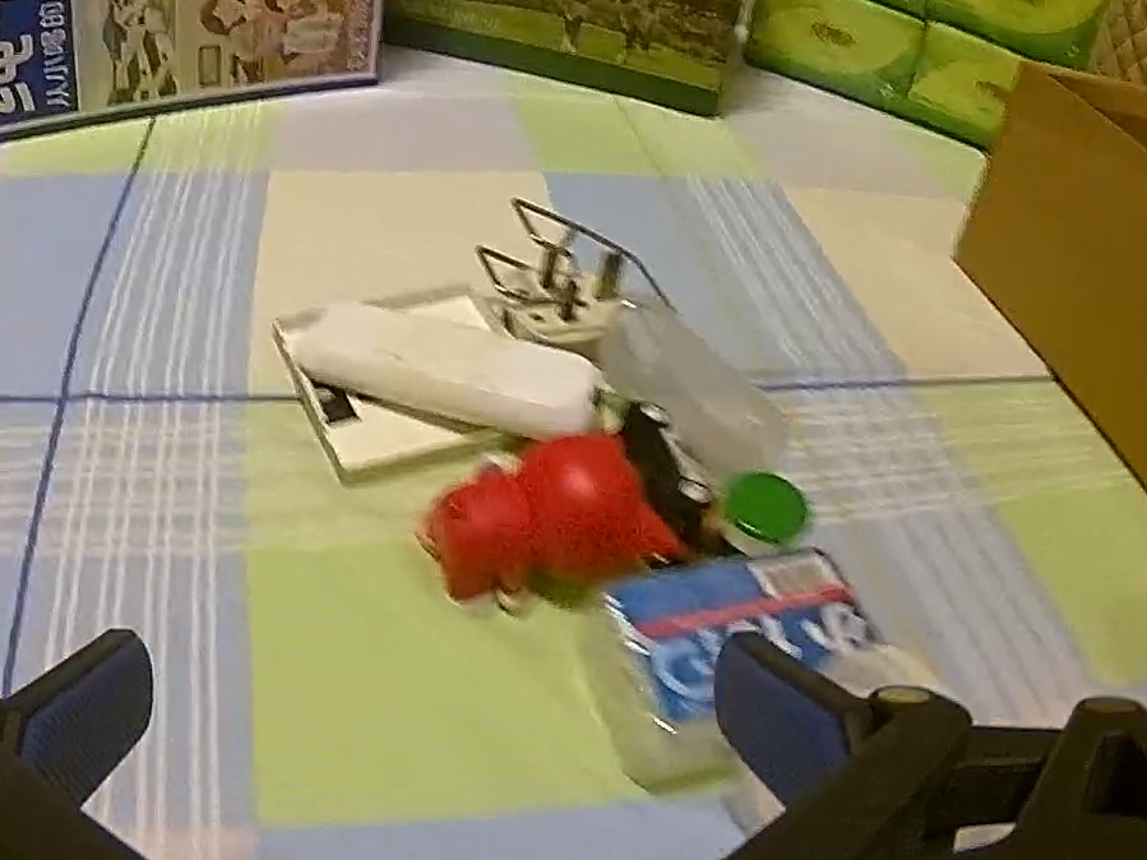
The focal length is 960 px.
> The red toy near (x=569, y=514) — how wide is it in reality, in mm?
39 mm
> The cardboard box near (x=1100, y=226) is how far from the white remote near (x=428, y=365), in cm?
32.6 cm
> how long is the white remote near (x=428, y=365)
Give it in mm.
115 mm
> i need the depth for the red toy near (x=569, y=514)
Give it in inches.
10.9 in
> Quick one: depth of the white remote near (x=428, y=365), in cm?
34.3 cm
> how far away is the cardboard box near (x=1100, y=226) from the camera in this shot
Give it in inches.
14.4 in
